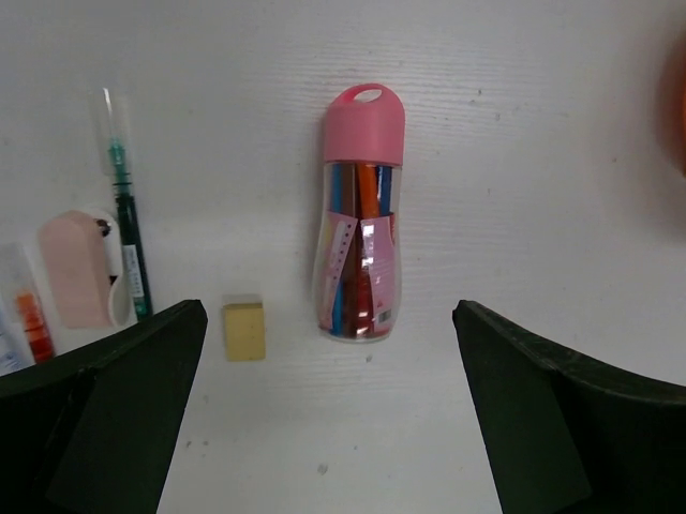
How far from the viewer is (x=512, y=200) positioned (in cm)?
26.4

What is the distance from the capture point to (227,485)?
273 millimetres

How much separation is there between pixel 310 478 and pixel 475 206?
0.209 meters

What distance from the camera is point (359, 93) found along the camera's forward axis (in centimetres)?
23.1

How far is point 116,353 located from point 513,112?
248 millimetres

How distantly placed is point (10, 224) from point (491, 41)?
29.1 centimetres

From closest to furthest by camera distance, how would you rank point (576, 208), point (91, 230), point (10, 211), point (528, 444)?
point (528, 444), point (91, 230), point (10, 211), point (576, 208)

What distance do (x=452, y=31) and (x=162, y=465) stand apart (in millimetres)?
254

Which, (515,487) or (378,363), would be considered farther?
(378,363)

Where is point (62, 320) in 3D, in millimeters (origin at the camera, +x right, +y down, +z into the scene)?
(-144, 29, 211)

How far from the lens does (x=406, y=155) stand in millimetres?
250

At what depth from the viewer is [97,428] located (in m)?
0.086

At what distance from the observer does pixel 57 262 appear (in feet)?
0.656

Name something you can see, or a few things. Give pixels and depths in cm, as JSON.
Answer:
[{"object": "pink-capped cylinder", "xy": [359, 221], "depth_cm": 21.2}, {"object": "green pen", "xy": [129, 230], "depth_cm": 23.0}, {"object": "pink eraser", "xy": [78, 268], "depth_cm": 20.2}, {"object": "tan cube", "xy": [243, 329], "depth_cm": 24.6}]

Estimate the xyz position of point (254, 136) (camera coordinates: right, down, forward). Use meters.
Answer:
(-0.052, -0.071, 0.236)

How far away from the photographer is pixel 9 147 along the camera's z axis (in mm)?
220

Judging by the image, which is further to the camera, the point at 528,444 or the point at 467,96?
the point at 467,96

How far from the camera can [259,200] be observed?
0.243 m
